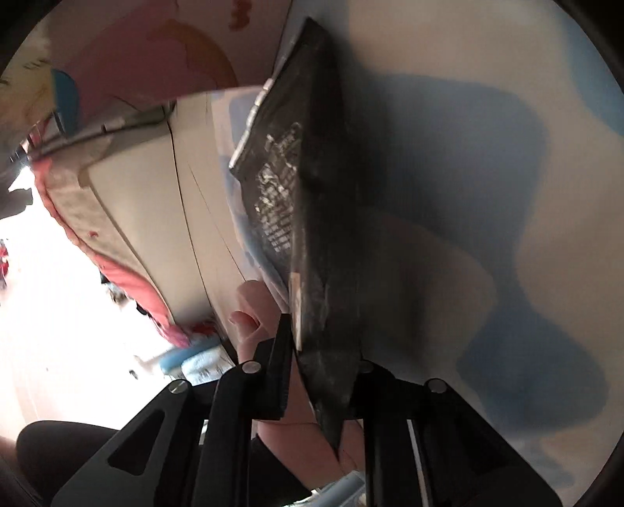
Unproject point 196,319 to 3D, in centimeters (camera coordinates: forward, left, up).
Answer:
(137.7, 70.8, -36.7)

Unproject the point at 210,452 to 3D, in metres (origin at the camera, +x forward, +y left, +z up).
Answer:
(0.040, 0.023, -0.046)

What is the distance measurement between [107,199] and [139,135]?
0.22 m

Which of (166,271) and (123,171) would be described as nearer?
(123,171)

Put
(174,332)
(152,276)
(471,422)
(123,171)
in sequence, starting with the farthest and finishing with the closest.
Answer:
(174,332) > (152,276) > (123,171) > (471,422)

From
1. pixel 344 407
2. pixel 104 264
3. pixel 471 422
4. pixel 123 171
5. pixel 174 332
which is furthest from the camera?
pixel 174 332

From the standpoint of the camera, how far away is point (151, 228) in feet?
2.27

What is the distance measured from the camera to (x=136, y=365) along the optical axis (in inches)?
64.33

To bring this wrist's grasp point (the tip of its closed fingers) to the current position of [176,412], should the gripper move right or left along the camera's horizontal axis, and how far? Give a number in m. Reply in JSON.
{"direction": "left", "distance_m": 0.040}

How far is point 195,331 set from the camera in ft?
5.01

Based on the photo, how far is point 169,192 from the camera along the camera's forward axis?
606 millimetres

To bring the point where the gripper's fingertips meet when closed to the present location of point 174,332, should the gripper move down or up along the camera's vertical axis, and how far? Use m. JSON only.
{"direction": "down", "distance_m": 0.436}

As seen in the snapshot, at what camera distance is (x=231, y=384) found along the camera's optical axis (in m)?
0.07

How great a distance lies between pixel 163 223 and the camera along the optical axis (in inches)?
27.43

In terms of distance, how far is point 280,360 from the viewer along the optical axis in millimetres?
83

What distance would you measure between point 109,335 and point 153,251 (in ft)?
5.69

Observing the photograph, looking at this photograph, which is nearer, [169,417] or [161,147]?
[169,417]

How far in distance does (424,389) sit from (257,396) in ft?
0.18

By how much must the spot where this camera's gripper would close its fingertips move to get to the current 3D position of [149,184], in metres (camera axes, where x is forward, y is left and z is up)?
(0.421, 0.455, 0.257)

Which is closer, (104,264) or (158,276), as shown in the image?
(104,264)

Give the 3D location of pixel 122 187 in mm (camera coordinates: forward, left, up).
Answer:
(512, 535, 213)

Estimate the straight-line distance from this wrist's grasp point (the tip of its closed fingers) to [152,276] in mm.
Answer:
1046

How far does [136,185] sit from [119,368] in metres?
2.05

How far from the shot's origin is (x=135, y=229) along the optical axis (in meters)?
0.66

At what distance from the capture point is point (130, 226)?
2.104 ft

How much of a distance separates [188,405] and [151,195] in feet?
2.36

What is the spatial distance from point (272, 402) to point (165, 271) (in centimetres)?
103.9
